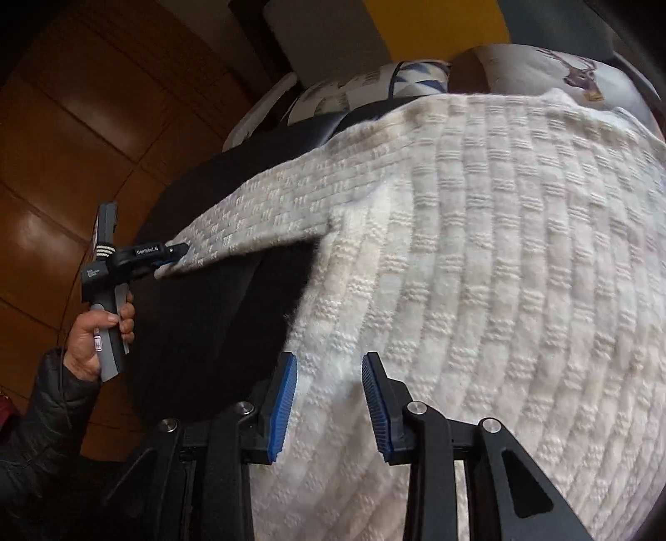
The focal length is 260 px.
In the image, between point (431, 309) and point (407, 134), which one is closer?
point (431, 309)

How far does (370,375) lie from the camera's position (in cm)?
10.1

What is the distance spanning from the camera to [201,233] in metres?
0.336

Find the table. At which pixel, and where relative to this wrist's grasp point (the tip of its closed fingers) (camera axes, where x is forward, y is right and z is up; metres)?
(208,316), offset (0.142, -0.137, 0.007)

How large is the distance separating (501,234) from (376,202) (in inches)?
3.69

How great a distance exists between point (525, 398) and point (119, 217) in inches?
46.19

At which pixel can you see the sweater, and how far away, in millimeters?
(500, 271), 120 millimeters

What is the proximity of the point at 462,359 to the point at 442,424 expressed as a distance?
0.200 feet

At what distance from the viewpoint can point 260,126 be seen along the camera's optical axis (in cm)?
68.2

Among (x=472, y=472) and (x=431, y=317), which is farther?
(x=431, y=317)

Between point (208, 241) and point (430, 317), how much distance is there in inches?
11.42

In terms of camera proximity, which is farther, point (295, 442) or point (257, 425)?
point (295, 442)

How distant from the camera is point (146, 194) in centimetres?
81.1

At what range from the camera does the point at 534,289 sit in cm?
10.6

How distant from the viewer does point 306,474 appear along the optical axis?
5.40 inches

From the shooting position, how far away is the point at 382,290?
16.0cm

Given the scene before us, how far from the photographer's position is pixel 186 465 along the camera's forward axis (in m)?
0.059

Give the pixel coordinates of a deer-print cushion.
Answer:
(562, 75)

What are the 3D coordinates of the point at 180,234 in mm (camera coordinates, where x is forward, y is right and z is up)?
(385, -254, 97)

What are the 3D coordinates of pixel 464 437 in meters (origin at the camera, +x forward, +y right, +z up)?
(0.065, 0.044, -0.047)
